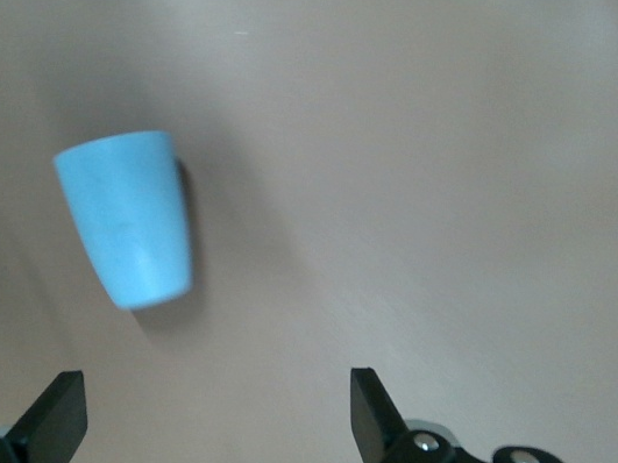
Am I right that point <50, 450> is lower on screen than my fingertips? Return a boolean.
true

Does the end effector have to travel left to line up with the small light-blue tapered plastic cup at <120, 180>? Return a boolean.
true

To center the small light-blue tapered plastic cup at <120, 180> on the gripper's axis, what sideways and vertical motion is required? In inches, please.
2.5in to the left, 2.6in up

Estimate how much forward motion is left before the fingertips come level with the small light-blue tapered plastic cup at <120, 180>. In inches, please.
4.3in

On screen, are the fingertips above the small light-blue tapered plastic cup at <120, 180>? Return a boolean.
false

